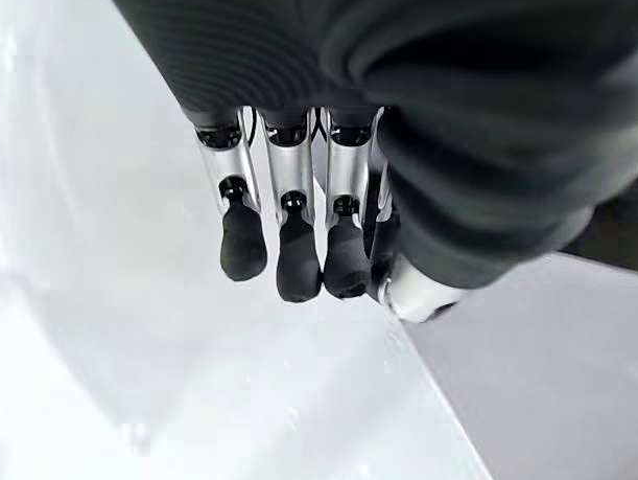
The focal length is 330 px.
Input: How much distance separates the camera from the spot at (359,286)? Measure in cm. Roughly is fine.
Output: It's roughly 12 cm from the lens.
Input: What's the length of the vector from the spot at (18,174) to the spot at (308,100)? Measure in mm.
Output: Straight line: 115 mm.
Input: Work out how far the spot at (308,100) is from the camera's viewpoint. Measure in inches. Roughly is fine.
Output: Its depth is about 3 in.
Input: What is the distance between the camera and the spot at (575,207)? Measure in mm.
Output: Close to 59 mm.
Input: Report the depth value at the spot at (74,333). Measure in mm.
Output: About 134 mm from the camera.
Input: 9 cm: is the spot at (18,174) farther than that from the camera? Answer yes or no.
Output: Yes.
